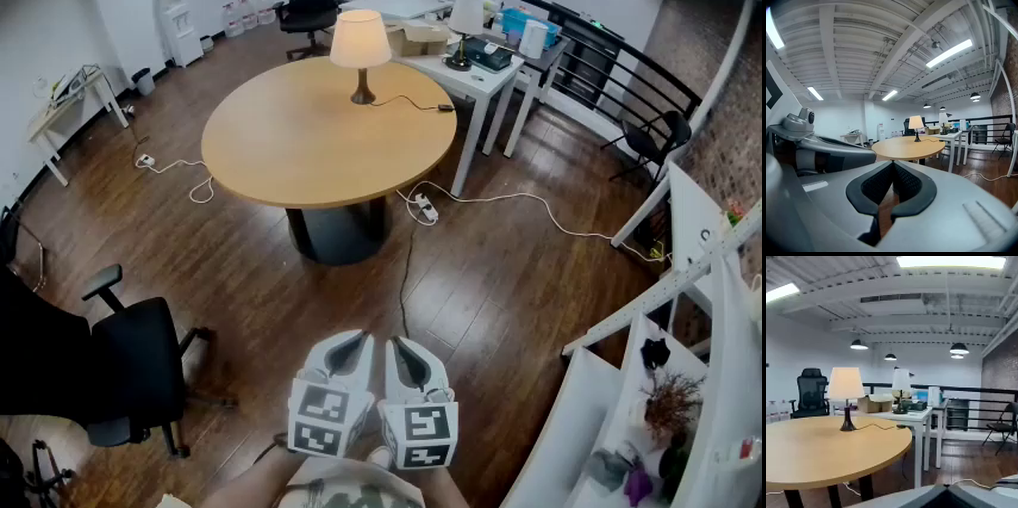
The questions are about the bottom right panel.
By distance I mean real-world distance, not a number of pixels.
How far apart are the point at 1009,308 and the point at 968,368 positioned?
263.0cm

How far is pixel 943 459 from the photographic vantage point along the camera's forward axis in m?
2.063

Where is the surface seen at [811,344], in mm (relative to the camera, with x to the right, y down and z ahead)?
(-2455, -1127, 5138)

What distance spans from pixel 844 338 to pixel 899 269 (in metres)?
4.117

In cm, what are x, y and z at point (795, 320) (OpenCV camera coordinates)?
(-269.9, -169.2, 453.7)

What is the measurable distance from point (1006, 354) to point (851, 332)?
5464 mm

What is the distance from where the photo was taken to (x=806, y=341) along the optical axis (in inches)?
195.90

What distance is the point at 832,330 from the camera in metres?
5.784

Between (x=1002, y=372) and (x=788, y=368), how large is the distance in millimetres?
5714

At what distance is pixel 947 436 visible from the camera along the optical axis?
291.7cm

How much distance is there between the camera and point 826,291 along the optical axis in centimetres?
356.9

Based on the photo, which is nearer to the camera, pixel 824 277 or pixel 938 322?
pixel 824 277

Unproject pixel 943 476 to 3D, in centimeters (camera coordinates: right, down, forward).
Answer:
(53.8, 107.0, 165.1)

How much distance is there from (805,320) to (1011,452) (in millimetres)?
5951

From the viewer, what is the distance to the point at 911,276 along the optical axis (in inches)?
113.92

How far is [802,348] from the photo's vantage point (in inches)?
191.64

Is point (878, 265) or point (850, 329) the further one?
point (850, 329)

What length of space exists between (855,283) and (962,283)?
2.082 metres

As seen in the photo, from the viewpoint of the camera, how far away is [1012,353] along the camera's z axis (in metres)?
3.145

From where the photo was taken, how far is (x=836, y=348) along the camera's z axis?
6161mm

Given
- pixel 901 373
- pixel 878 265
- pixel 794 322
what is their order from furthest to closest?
1. pixel 794 322
2. pixel 878 265
3. pixel 901 373

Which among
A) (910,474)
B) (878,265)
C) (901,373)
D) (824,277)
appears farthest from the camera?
(824,277)

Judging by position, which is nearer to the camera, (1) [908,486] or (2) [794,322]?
(1) [908,486]
